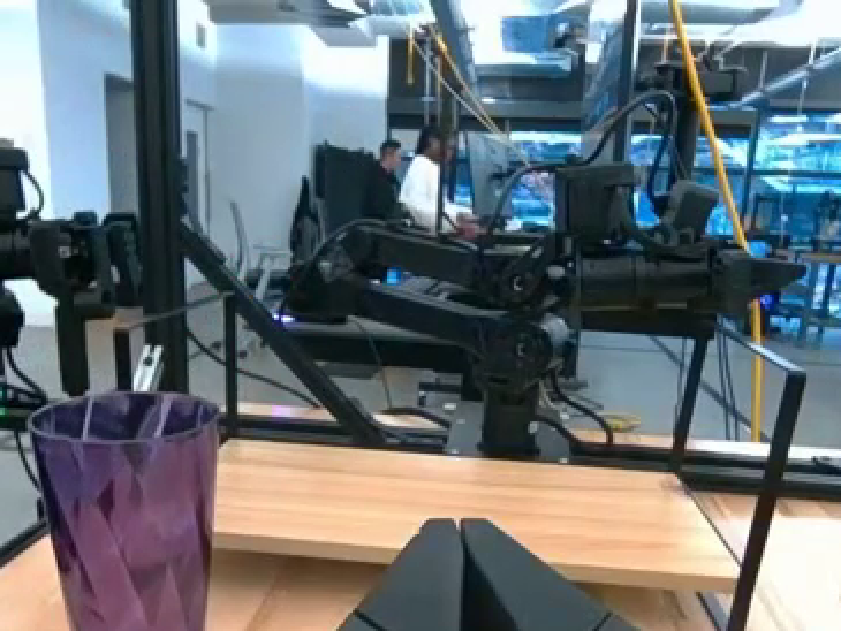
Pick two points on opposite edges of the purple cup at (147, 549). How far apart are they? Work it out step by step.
True span: about 7.2 cm
Opposite edges: (54, 549), (210, 549)
Apparent span = 210 - 54 = 156 px
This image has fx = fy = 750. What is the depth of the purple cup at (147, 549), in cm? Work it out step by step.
Distance = focal length * true span / apparent span = 750 * 7.2 / 156 = 34.6 cm
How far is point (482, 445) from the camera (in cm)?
76.3
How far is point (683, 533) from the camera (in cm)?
53.6
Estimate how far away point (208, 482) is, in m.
0.37
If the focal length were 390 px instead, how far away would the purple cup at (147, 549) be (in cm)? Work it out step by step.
Distance = focal length * true span / apparent span = 390 * 7.2 / 156 = 18.0 cm
